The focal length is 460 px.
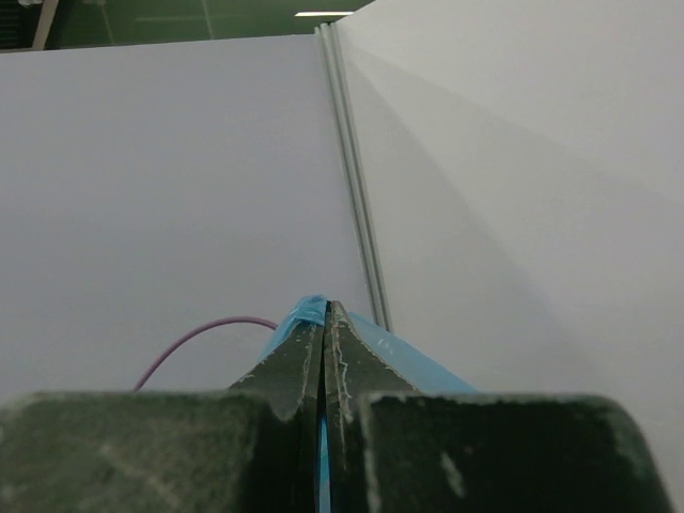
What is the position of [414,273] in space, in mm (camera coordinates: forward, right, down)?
(962, 149, 34)

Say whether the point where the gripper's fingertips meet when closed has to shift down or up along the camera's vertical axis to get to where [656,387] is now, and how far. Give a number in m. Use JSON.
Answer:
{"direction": "down", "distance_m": 0.165}

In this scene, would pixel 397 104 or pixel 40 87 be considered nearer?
pixel 40 87

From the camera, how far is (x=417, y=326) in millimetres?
1000

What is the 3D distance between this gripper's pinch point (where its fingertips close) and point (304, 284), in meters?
0.818

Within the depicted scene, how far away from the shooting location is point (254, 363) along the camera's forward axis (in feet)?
2.980

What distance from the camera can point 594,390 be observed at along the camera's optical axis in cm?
72.4

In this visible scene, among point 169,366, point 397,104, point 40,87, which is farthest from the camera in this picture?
point 397,104

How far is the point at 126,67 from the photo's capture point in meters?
0.734

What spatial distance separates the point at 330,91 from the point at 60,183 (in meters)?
0.536

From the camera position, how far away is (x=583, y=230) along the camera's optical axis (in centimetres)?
66.8

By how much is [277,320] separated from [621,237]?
61.0 cm

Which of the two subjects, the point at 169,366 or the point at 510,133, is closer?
the point at 510,133

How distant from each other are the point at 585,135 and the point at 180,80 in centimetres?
64.1

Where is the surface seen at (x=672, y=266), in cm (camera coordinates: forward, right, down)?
(59.4, 42.0, 1.3)

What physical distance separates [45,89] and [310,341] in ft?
2.505

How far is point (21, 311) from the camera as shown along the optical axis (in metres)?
0.671

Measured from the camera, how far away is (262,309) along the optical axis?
910 millimetres

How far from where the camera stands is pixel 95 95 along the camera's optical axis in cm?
71.1

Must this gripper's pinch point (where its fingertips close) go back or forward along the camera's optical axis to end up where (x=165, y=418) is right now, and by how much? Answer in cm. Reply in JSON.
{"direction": "back", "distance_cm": 11.7}

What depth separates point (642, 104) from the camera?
0.569m

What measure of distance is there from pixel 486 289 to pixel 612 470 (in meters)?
0.835

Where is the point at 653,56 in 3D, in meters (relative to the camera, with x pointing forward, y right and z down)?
(0.547, 0.364, -0.235)

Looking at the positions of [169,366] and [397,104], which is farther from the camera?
[397,104]

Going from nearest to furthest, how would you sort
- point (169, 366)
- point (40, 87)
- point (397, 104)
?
point (40, 87) < point (169, 366) < point (397, 104)

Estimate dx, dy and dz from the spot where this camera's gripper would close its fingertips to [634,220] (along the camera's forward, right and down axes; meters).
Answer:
(0.463, 0.389, -0.064)

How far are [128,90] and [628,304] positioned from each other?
82.2cm
